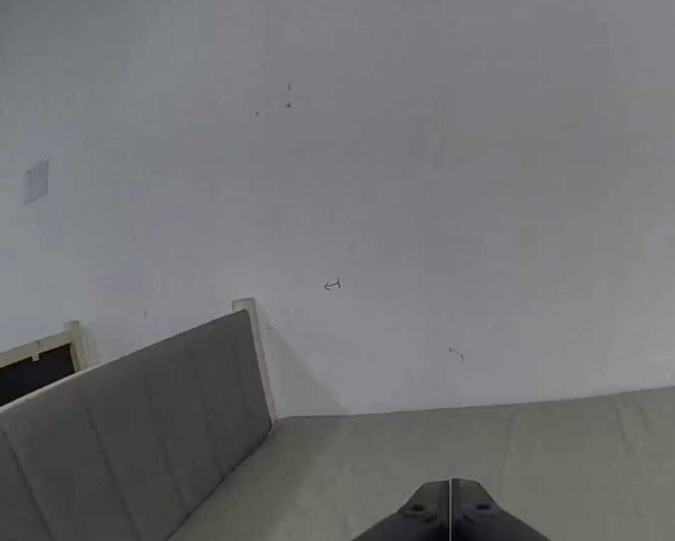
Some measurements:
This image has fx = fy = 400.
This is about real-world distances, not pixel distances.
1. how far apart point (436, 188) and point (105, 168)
approx. 121.8 cm
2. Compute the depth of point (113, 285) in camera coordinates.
approx. 141.3 cm
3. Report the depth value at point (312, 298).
approx. 116.9 cm
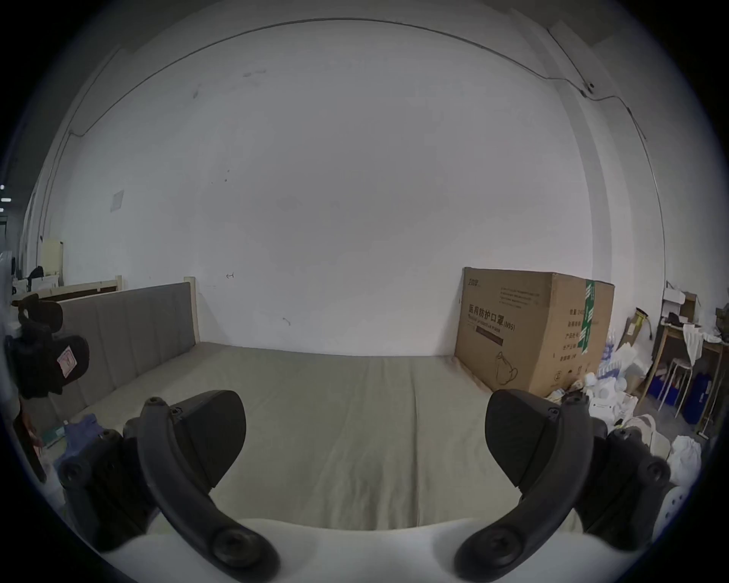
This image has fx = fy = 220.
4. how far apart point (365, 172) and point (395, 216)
approx. 27.3 cm
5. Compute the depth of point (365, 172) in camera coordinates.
approx. 97.7 cm
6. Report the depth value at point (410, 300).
approx. 107.5 cm
